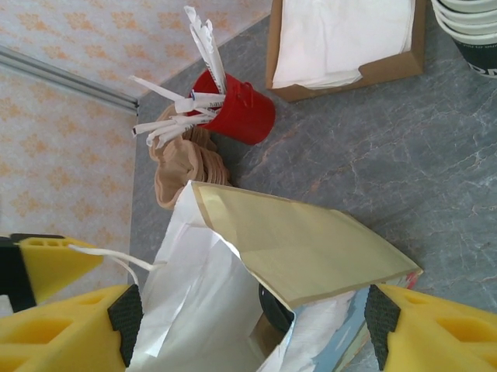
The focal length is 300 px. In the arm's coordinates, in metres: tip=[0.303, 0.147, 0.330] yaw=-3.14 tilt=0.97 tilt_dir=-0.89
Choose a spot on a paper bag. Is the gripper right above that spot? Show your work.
Paper bag: pixel (327, 284)
Going straight down, the gripper lands at: (452, 268)
Gap right in the image ≈ -0.029 m
Gap up in the image ≈ -0.004 m
Image right, in the arm's axes = (cos(yaw), sin(yaw)) = (cos(-3.14), sin(-3.14)) = (-1.000, -0.002)
Image up, in the arm's axes = (-sin(yaw), cos(yaw)) = (0.002, -1.000)
Move = gap right × image right + gap up × image up = -0.029 × (-1.000, -0.002) + (-0.004) × (0.002, -1.000) = (0.029, 0.004) m
Goal = tip + move = (0.303, 0.147) + (0.029, 0.004) = (0.332, 0.151) m
Distance to move = √(0.029² + 0.004²) = 0.029 m
Lined up (within 0.02 m)? 0.029 ≥ 0.02, so no
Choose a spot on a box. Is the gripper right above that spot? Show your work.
Box: pixel (404, 65)
Going straight down, the gripper lands at: (452, 268)
Gap right in the image ≈ -0.010 m
Gap up in the image ≈ 0.232 m
Image right, in the arm's axes = (cos(yaw), sin(yaw)) = (cos(-3.14), sin(-3.14)) = (-1.000, -0.002)
Image up, in the arm's axes = (-sin(yaw), cos(yaw)) = (0.002, -1.000)
Move = gap right × image right + gap up × image up = -0.010 × (-1.000, -0.002) + 0.232 × (0.002, -1.000) = (0.010, -0.232) m
Goal = tip + move = (0.303, 0.147) + (0.010, -0.232) = (0.313, -0.085) m
Distance to move = √(0.010² + (-0.232)²) = 0.232 m
Lined up (within 0.02 m)? 0.232 ≥ 0.02, so no
